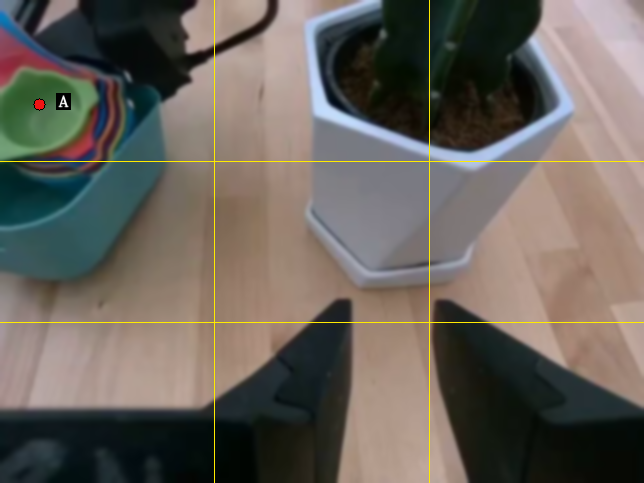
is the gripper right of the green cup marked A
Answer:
Yes.
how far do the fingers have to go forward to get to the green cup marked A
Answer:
6.7 inches.
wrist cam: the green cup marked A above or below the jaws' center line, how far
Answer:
Up 1.6 inches.
